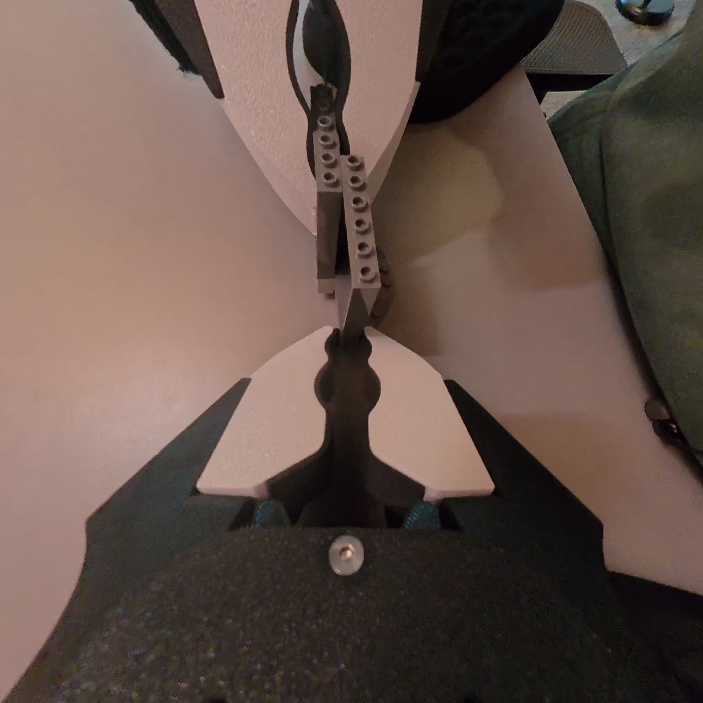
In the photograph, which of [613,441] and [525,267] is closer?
[613,441]

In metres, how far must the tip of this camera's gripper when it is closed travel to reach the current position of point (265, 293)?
0.049

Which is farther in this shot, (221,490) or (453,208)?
(453,208)

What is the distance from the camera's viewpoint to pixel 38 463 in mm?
130

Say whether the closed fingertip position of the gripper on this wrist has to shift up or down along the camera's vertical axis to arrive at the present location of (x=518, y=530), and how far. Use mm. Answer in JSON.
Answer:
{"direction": "down", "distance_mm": 44}

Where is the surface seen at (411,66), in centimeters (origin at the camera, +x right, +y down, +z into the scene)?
(1.9, -8.8, 9.1)

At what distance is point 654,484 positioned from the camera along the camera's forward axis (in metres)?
0.134

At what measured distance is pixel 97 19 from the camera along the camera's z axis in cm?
20.1

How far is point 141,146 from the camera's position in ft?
0.575

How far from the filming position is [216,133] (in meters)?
0.179

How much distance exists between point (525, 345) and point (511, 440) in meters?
0.093

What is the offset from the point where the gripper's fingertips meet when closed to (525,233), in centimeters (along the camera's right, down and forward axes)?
(10.0, -5.8, 2.4)

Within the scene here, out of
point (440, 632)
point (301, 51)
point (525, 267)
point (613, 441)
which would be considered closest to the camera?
point (440, 632)

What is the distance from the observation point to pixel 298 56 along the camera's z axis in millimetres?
198

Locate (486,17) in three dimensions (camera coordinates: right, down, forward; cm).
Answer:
(8.3, -20.6, 18.2)

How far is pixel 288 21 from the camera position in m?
0.082

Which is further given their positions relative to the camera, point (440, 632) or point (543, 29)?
point (543, 29)

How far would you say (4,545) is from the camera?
121 mm

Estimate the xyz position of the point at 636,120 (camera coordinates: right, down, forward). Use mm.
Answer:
(138, -112, 142)

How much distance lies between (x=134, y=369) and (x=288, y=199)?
10.8cm

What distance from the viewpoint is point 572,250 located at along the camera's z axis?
165 millimetres

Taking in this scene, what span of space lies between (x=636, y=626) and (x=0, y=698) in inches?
9.19

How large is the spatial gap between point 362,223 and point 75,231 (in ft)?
0.557

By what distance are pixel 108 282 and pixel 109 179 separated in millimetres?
66

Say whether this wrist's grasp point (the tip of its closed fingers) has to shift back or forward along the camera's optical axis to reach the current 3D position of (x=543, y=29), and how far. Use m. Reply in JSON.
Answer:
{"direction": "forward", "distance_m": 0.054}

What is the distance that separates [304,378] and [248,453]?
0.099ft

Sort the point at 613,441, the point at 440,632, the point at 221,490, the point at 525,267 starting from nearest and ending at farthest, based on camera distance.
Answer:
the point at 440,632 < the point at 221,490 < the point at 613,441 < the point at 525,267
